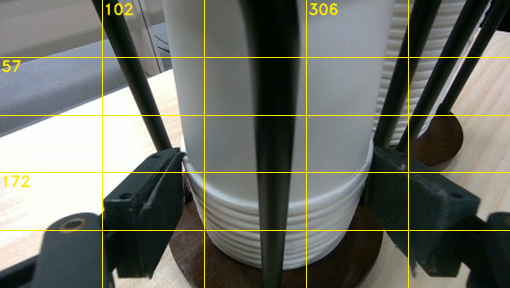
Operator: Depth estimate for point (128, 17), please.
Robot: Roughly 1182 mm from the viewpoint.
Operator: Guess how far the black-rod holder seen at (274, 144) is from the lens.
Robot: Somewhere near 36 mm.
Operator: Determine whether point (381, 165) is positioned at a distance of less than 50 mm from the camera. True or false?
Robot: false
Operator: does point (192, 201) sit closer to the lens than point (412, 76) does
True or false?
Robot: false
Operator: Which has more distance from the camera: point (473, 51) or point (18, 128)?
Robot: Point (18, 128), by depth.
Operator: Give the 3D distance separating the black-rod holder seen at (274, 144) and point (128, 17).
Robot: Approximately 1408 mm.
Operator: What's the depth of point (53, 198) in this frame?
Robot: 154 mm.
